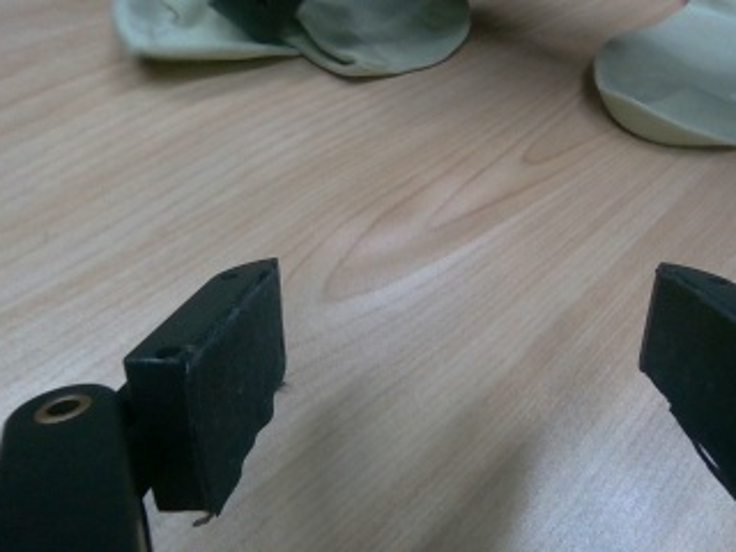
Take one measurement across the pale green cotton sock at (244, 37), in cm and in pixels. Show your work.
Physical size ≈ 12.6 cm
Edge pixels: (123, 37), (463, 37)
Size in the image = 463 − 123 = 340 px
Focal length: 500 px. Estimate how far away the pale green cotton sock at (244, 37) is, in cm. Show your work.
Distance = focal length × physical size / size in the image = 500 × 12.6 / 340 = 18.5 cm
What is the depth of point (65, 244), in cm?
13.3
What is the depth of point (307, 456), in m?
0.11
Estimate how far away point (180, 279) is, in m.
0.13
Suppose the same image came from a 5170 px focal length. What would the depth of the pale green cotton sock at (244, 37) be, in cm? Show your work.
Distance = focal length × physical size / size in the image = 5170 × 12.6 / 340 = 191.6 cm
